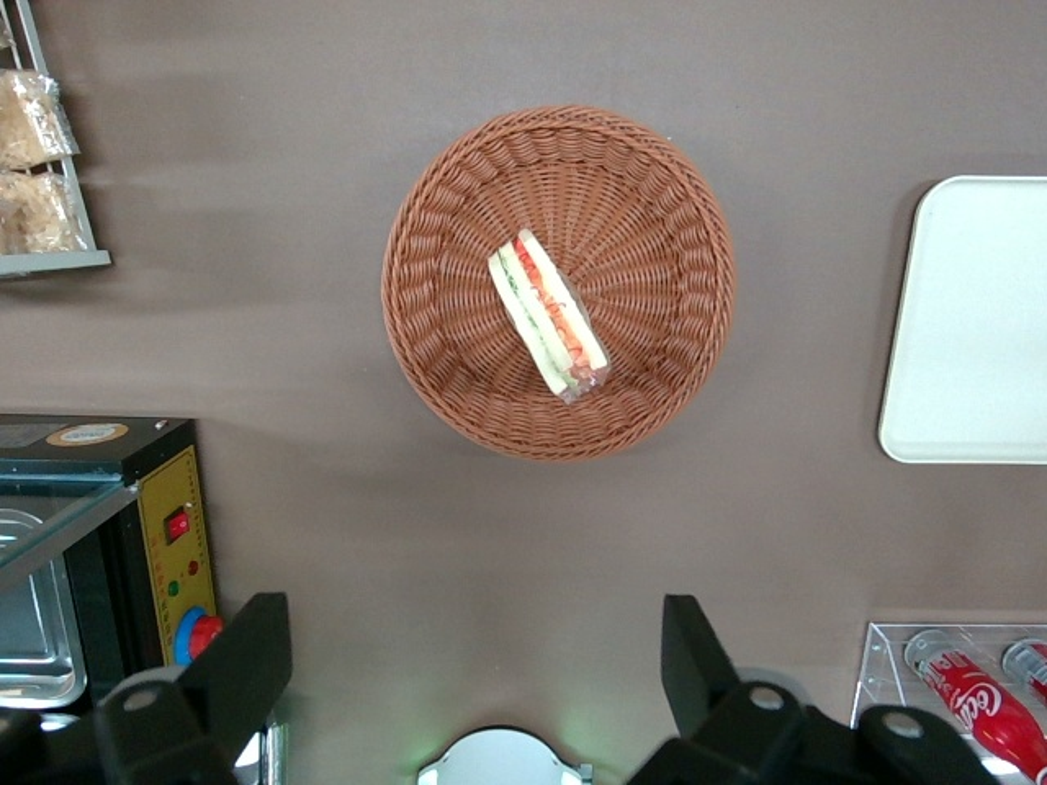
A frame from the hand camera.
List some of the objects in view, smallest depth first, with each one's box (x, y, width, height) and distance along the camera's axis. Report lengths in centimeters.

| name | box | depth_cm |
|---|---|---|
| wrapped sandwich | [489, 229, 121, 173] | 48.8 |
| black toaster oven | [0, 414, 221, 301] | 51.4 |
| bagged bread | [0, 172, 87, 81] | 51.9 |
| brown wicker basket | [383, 106, 352, 354] | 55.3 |
| red cola bottle | [905, 630, 142, 155] | 57.2 |
| white tray | [880, 177, 167, 287] | 59.7 |

